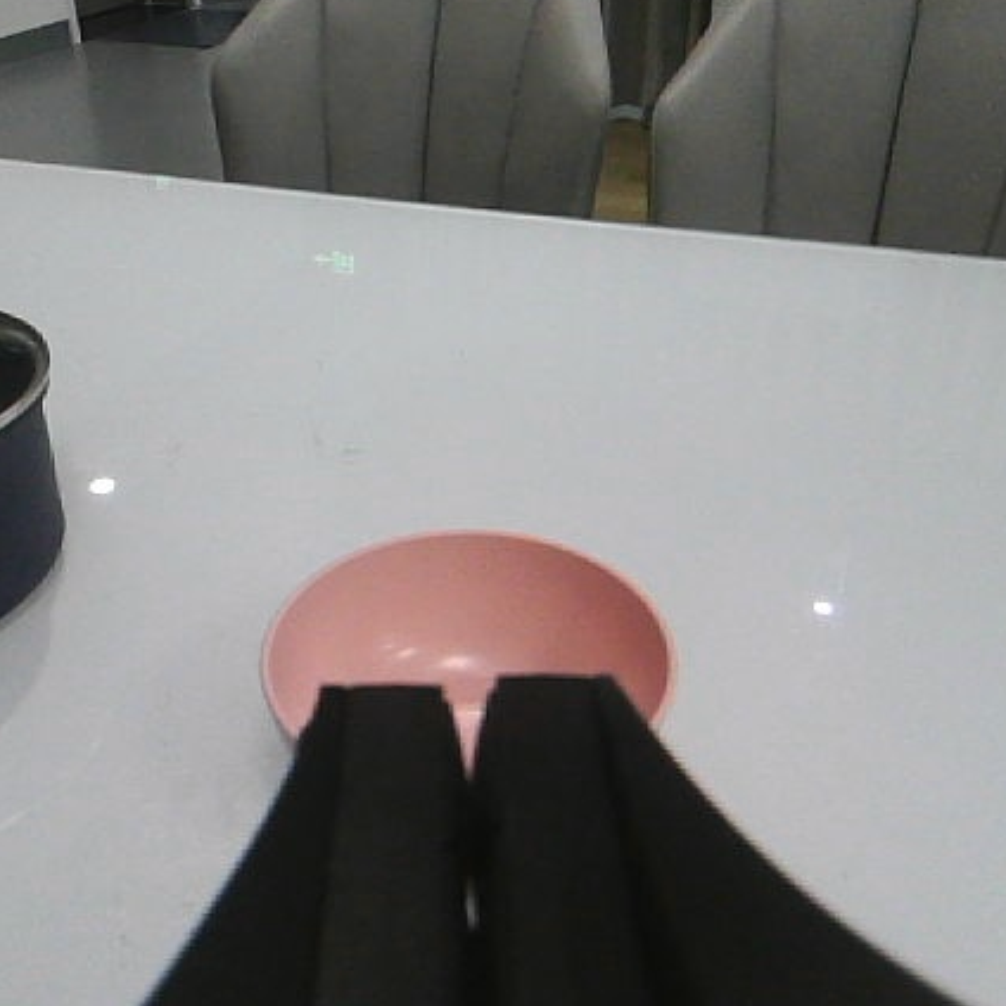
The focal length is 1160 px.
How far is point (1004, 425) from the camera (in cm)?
62.7
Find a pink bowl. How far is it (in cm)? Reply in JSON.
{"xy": [440, 608], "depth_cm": 43.6}
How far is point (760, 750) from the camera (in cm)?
42.0
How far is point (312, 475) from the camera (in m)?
0.587
